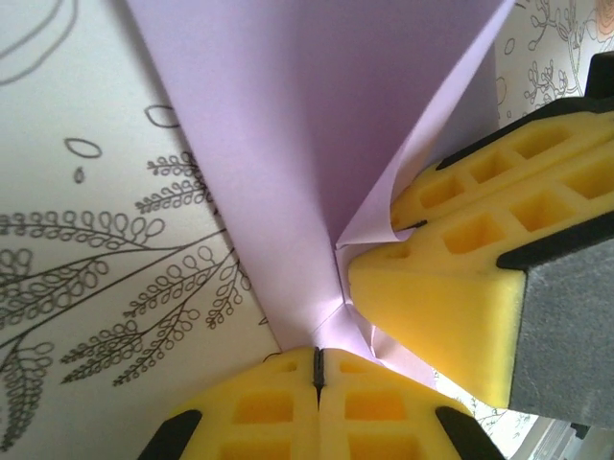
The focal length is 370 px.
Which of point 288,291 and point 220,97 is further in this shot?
point 288,291

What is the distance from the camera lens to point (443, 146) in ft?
0.350

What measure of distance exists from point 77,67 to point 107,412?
0.056 meters

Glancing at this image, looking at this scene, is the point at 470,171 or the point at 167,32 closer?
the point at 167,32

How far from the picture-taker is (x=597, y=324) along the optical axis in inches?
2.47

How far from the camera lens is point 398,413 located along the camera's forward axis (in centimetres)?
6.8

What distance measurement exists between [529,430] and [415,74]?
273 millimetres

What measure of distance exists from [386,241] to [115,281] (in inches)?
2.14

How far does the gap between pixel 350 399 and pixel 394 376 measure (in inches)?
0.42

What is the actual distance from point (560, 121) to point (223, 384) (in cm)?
9.3

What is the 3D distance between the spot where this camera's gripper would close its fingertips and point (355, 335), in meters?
0.013

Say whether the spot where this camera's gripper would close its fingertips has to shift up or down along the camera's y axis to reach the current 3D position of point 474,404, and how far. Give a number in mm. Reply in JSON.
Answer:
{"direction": "down", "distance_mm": 48}

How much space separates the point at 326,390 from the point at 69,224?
0.168 ft

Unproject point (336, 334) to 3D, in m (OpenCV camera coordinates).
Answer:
(0.007, 0.027, 0.096)

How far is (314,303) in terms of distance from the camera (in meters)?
0.088

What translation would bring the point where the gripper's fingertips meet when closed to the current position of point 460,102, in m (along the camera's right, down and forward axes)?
(0.041, -0.071, 0.012)

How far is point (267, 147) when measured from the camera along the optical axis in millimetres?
69

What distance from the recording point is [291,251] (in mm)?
79

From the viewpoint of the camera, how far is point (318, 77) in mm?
71

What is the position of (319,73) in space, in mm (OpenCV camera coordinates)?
(2, -30, 71)

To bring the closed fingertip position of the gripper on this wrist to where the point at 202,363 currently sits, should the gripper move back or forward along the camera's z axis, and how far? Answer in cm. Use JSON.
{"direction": "back", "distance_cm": 1.9}

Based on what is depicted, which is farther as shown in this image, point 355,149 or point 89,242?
point 355,149

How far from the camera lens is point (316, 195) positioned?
79 mm

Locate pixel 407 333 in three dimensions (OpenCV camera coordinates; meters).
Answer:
(0.022, 0.023, 0.084)

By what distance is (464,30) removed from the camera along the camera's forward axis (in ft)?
0.276
